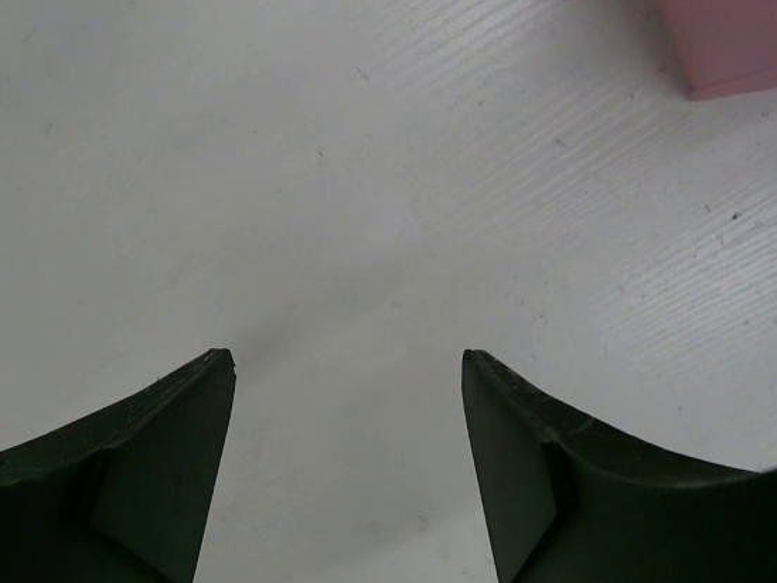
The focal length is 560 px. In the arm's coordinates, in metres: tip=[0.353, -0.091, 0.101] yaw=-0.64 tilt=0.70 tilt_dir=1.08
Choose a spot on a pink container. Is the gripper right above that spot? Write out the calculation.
Pink container: at (736, 16)
Spot straight below the gripper: (377, 298)
Offset right in the image ~ 0.107 m
Offset up in the image ~ 0.094 m
Image right, in the arm's axes = (cos(yaw), sin(yaw)) = (cos(-0.64), sin(-0.64)) = (0.802, -0.597)
Image up, in the arm's axes = (-sin(yaw), cos(yaw)) = (0.597, 0.802)
Move = offset right * image right + offset up * image up = 0.107 * (0.802, -0.597) + 0.094 * (0.597, 0.802) = (0.142, 0.012) m
New position = tip + move = (0.353, -0.091) + (0.142, 0.012) = (0.495, -0.079) m
Distance to move = sqrt(0.142**2 + 0.012**2) = 0.143 m
Lined up (within 0.02 m)? 0.143 >= 0.02, so no
